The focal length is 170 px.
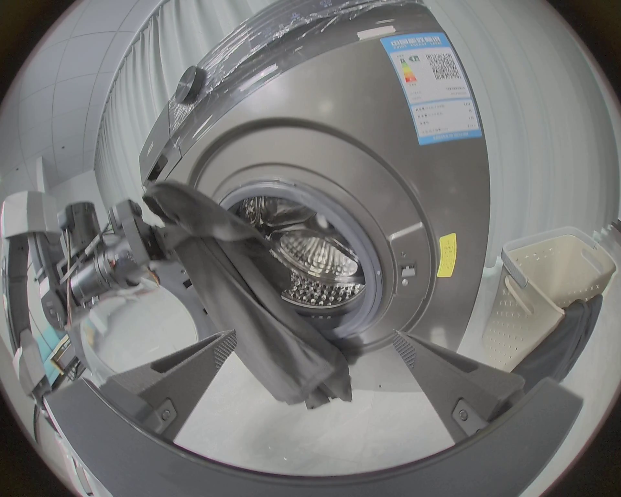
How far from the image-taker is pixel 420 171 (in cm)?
13.1

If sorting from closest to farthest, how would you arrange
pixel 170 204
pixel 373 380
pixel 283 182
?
pixel 170 204, pixel 283 182, pixel 373 380

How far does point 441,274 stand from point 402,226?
0.079m

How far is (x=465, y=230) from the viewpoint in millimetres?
137

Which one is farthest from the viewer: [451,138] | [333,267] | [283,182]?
[333,267]

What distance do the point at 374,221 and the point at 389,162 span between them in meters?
0.065

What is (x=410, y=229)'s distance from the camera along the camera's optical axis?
164 mm

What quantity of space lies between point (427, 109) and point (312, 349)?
0.319 m

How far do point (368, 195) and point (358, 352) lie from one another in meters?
0.304

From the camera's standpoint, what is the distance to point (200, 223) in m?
0.154

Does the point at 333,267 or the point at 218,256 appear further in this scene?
the point at 333,267

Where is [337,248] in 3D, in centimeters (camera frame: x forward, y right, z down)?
(54.3, 8.4, 0.0)

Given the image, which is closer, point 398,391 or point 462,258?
point 462,258

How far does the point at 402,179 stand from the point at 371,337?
262 mm

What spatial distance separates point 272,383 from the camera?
217 millimetres

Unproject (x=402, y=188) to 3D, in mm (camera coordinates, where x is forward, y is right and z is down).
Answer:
(147, 88, -58)

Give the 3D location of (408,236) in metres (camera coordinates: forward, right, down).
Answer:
(0.170, 0.106, -0.013)

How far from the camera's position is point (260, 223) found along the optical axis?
0.605m

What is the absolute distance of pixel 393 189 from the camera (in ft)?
0.496

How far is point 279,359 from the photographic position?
214mm

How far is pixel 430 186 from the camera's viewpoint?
13.4 centimetres

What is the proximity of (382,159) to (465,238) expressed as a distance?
0.405ft

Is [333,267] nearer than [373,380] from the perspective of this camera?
No
